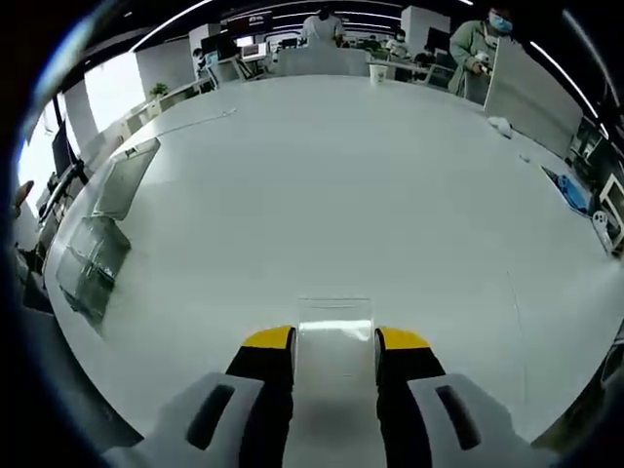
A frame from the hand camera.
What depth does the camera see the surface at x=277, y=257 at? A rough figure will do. 15 centimetres
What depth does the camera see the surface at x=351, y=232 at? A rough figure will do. 17 centimetres
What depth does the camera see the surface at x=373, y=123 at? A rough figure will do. 33 centimetres
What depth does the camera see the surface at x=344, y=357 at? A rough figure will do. 11 centimetres
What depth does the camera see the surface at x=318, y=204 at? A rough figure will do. 19 centimetres
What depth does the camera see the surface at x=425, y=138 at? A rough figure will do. 29 centimetres
